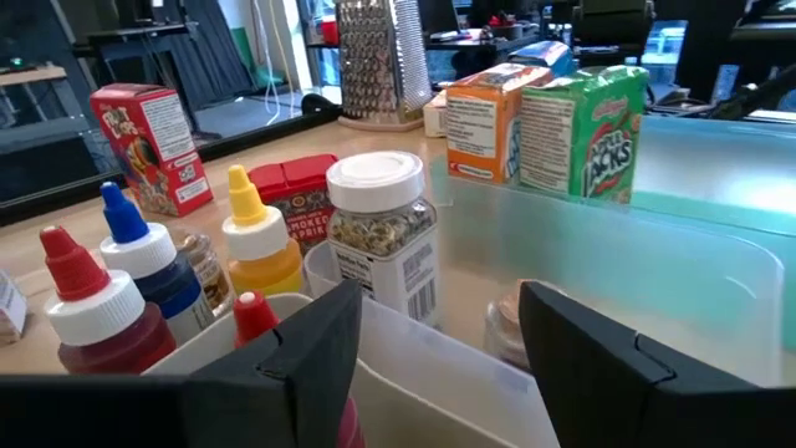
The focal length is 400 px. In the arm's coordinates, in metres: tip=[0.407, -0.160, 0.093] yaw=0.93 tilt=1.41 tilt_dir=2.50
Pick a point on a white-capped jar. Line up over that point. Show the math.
White-capped jar: at (378, 224)
Going straight down, the gripper lands at: (436, 408)
Error right in the image ≈ -0.021 m
Error up in the image ≈ 0.070 m
Image right, in the arm's axes = (cos(yaw), sin(yaw)) = (cos(0.93), sin(0.93)) = (0.598, 0.802)
Image up, in the arm's axes = (-sin(yaw), cos(yaw)) = (-0.802, 0.598)
Move = error right × image right + error up × image up = -0.021 × (0.598, 0.802) + 0.070 × (-0.802, 0.598) = (-0.069, 0.025) m
Goal = tip + move = (0.407, -0.160) + (-0.069, 0.025) = (0.338, -0.135) m
Distance to move = √((-0.069)² + 0.025²) = 0.073 m
Lined up before the move (within 0.02 m)? 0.073 ≥ 0.02, so no
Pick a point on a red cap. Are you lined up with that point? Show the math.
Red cap: at (254, 315)
Going straight down, the gripper lands at: (436, 408)
Error right in the image ≈ -0.045 m
Error up in the image ≈ -0.015 m, ignoring height (the point only appears above the landing spot because of the viewpoint)
Image right, in the arm's axes = (cos(yaw), sin(yaw)) = (cos(0.93), sin(0.93)) = (0.598, 0.802)
Image up, in the arm's axes = (-sin(yaw), cos(yaw)) = (-0.802, 0.598)
Move = error right × image right + error up × image up = -0.045 × (0.598, 0.802) + (-0.015) × (-0.802, 0.598) = (-0.015, -0.045) m
Goal = tip + move = (0.407, -0.160) + (-0.015, -0.045) = (0.392, -0.205) m
Distance to move = √((-0.015)² + (-0.045)²) = 0.047 m
Lined up (within 0.02 m)? 0.047 ≥ 0.02, so no
